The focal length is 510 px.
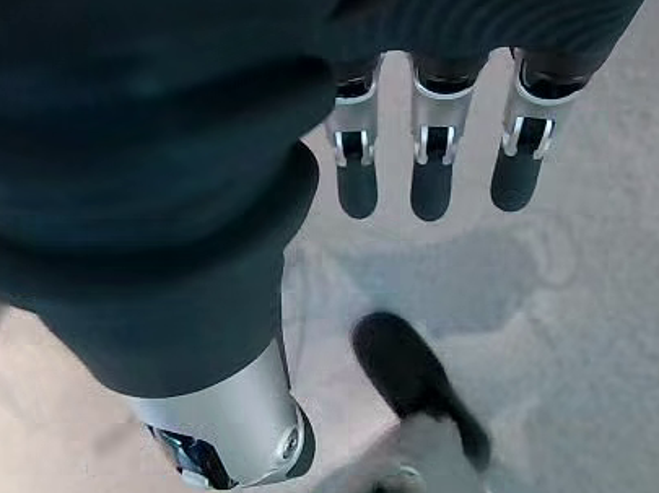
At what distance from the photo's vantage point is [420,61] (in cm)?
14.5

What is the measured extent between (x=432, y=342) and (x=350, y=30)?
453 millimetres

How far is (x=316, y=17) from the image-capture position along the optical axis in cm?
6.7

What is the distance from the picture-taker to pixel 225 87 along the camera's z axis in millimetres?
63

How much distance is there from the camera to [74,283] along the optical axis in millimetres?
76

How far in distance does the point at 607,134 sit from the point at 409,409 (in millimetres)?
319

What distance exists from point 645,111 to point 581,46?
1.505 ft

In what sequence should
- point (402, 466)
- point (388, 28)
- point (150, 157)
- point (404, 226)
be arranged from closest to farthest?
point (150, 157), point (388, 28), point (402, 466), point (404, 226)

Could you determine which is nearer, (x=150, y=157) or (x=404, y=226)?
(x=150, y=157)

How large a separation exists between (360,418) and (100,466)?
0.321m

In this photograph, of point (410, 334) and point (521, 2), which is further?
point (410, 334)

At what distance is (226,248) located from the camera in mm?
79

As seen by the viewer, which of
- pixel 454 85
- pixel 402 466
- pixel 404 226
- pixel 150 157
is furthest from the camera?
pixel 404 226

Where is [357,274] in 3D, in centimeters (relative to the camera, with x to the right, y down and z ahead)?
(2.9, 2.9, 53.6)

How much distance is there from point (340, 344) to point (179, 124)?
48.5 cm

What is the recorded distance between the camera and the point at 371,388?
51.5 centimetres

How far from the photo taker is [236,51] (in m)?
0.061

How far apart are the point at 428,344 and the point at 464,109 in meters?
0.369

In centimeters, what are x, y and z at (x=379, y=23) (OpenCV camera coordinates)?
(0.8, -3.3, 8.2)

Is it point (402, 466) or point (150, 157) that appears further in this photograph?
point (402, 466)

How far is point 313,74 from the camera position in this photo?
2.80 inches

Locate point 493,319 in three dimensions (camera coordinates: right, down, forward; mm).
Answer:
(161, 71, 487)

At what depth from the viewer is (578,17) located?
0.084m
